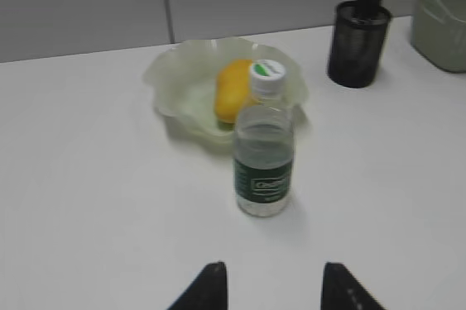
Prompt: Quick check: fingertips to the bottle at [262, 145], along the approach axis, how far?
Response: About 0.261 meters.

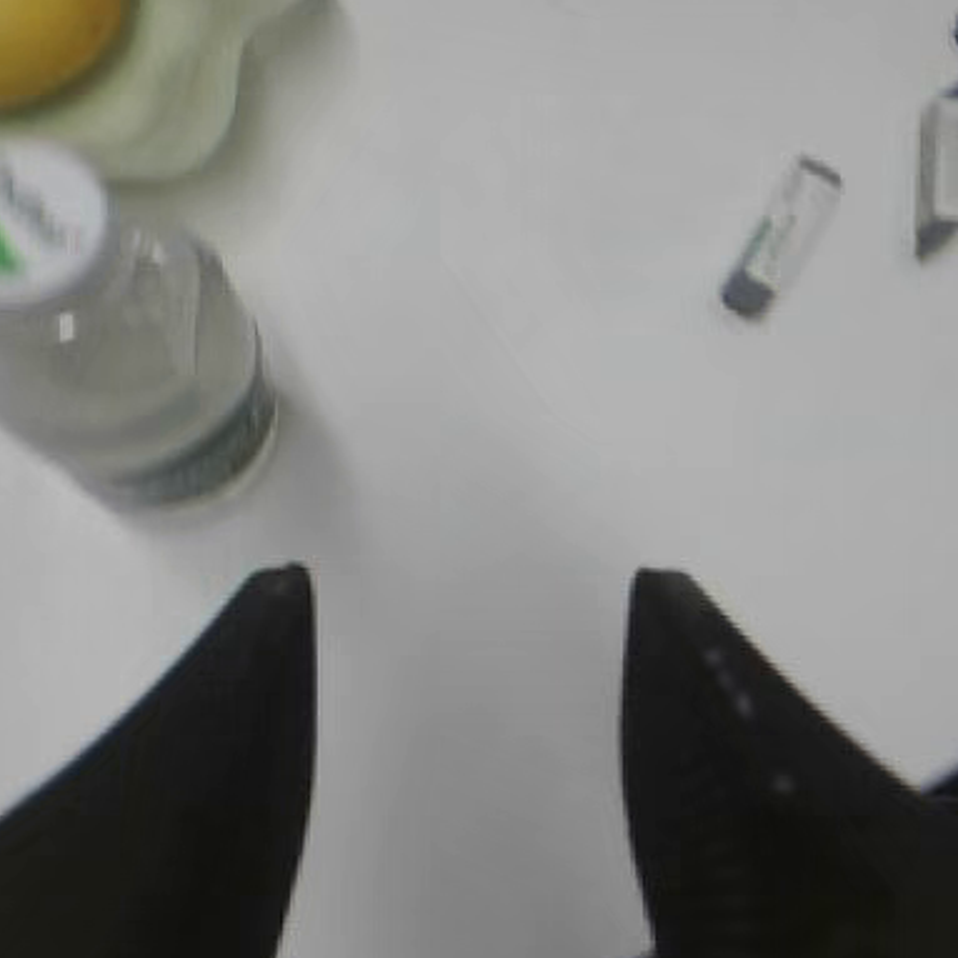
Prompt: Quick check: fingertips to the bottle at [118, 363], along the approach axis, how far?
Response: About 0.128 meters.

